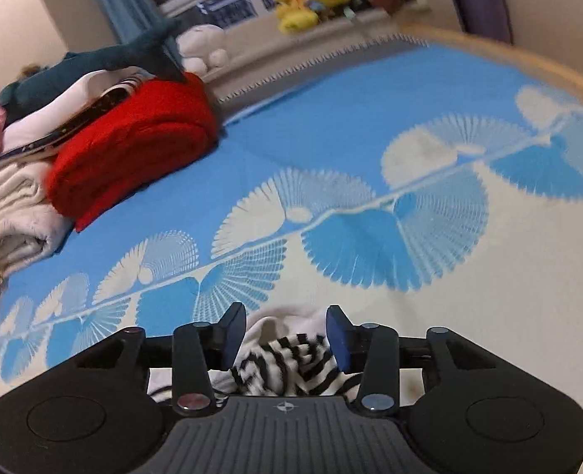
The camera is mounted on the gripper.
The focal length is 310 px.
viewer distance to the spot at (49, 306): 24.1 inches.
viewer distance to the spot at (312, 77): 38.2 inches.
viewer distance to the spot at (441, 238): 13.1 inches.
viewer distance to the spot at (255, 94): 42.4 inches.
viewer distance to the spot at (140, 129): 28.4 inches.
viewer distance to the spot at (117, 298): 20.2 inches.
